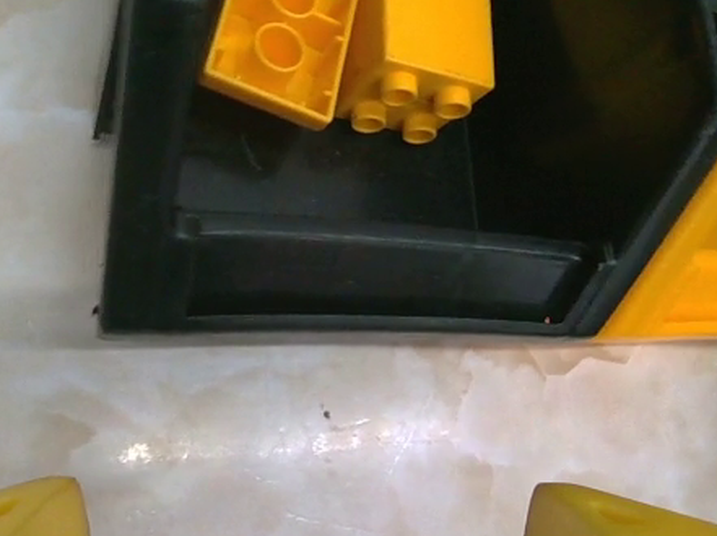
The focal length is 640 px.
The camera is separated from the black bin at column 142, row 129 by 3.6in.
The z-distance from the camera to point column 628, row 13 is 6.0in.
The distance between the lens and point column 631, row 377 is 8.4in.
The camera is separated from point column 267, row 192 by 6.5in.
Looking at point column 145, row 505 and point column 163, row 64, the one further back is point column 145, row 505.
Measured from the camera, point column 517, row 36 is 7.3in away.
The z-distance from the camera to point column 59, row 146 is 5.8in.
